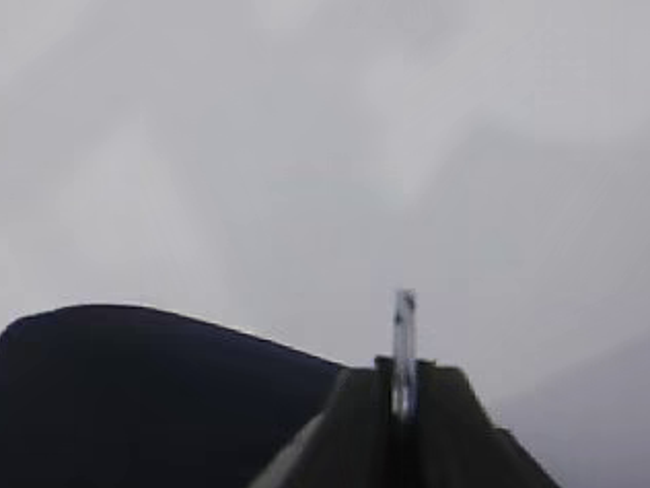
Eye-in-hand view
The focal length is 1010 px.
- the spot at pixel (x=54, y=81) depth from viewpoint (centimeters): 61
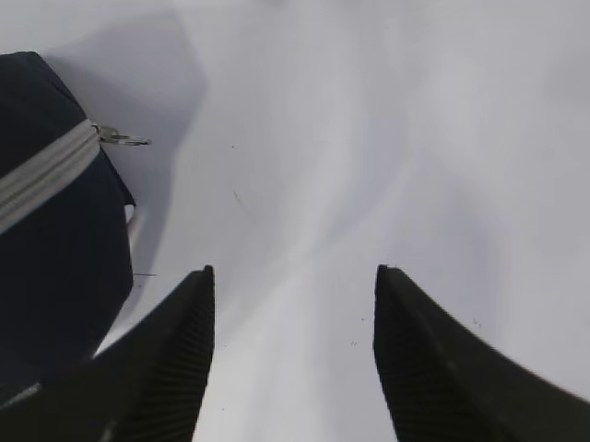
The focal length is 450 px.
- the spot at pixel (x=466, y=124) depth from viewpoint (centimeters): 35
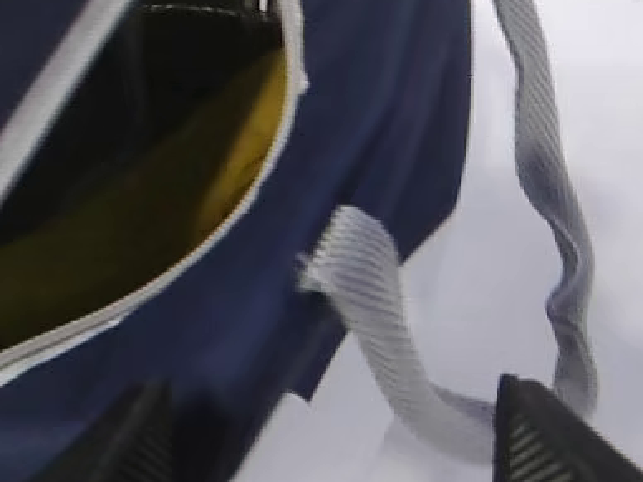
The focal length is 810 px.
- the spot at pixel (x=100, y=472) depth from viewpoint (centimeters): 9
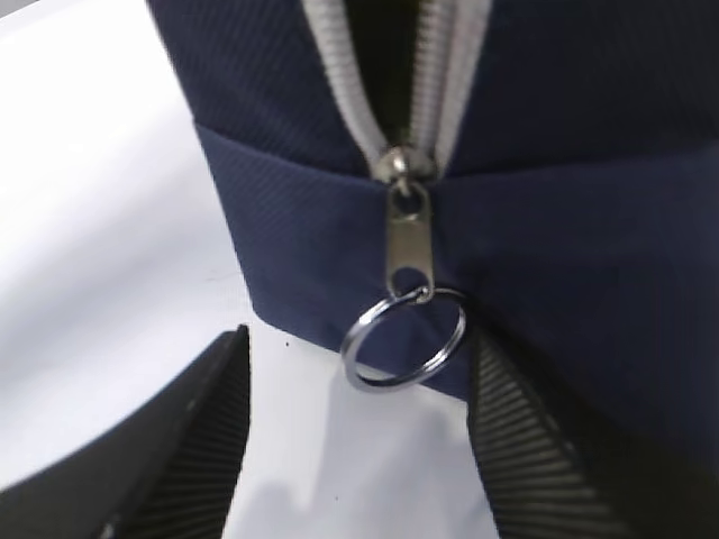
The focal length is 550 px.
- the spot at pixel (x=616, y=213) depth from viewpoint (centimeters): 9
